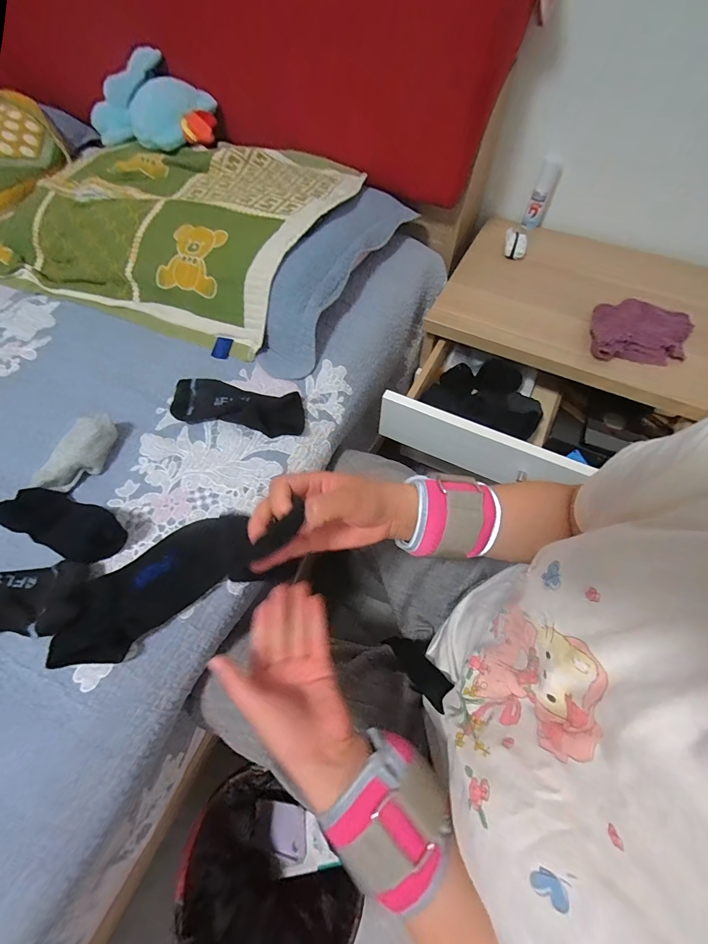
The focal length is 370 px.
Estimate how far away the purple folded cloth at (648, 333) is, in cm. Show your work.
Endpoints: (590, 321), (693, 331)
True size ≈ 17.3 cm
Size in pixels = sqrt((693 - 590)^2 + (331 - 321)^2) = 103 px
Distance from the camera = focal length * true size / size in pixels = 370 * 17.3 / 103 = 62.1 cm
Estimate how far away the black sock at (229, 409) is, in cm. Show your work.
Endpoints: (172, 398), (305, 418)
True size ≈ 18.9 cm
Size in pixels = sqrt((305 - 172)^2 + (418 - 398)^2) = 134 px
Distance from the camera = focal length * true size / size in pixels = 370 * 18.9 / 134 = 52.2 cm
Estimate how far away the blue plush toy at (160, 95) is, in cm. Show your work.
Endpoints: (92, 109), (218, 108)
True size ≈ 23.5 cm
Size in pixels = sqrt((218 - 92)^2 + (109 - 108)^2) = 126 px
Distance from the camera = focal length * true size / size in pixels = 370 * 23.5 / 126 = 69.0 cm
